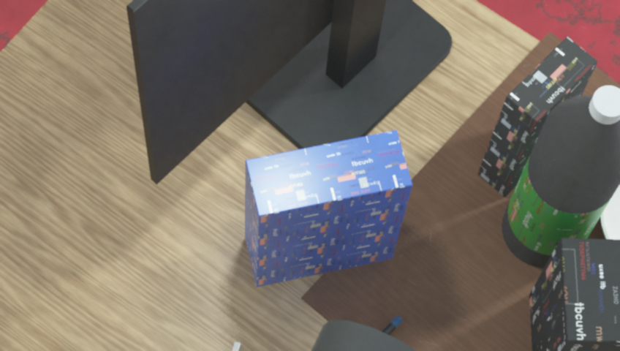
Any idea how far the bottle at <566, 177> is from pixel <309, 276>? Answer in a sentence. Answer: I get 0.32m.
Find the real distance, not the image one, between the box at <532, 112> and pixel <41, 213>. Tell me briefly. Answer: roughly 0.52m
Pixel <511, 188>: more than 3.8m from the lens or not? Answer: No.
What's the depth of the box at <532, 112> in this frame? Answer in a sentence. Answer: It's about 1.42m away.
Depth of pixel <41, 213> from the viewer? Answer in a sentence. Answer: I'd estimate 1.56m.
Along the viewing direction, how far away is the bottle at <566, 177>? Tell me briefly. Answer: About 1.35m from the camera.
